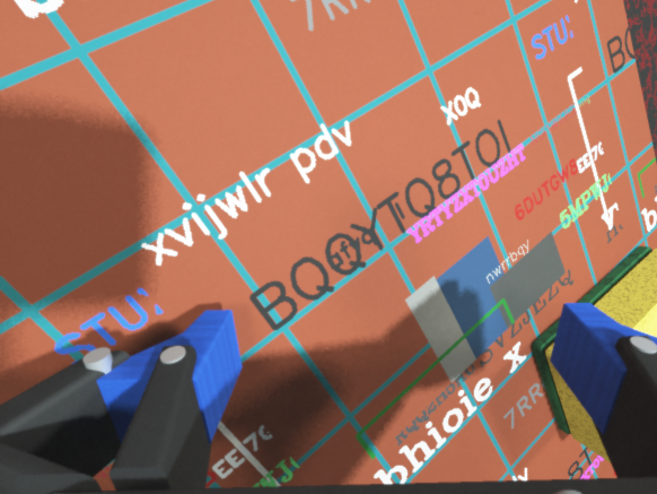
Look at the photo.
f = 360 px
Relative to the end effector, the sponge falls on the right.
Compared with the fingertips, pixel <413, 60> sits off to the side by 8 mm right.
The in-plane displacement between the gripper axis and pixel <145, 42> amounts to 61 mm left and 71 mm up.
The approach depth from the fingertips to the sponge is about 52 mm.
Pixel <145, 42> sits 87 mm from the camera.
